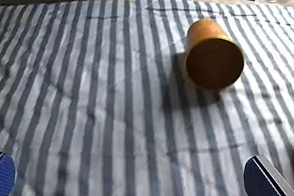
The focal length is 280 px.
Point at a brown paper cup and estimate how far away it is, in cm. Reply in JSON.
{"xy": [212, 55], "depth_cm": 32.8}
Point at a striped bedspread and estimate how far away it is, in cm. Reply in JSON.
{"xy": [83, 81], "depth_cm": 36.3}
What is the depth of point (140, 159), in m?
0.270
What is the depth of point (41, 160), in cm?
26.8
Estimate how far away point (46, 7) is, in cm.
51.7
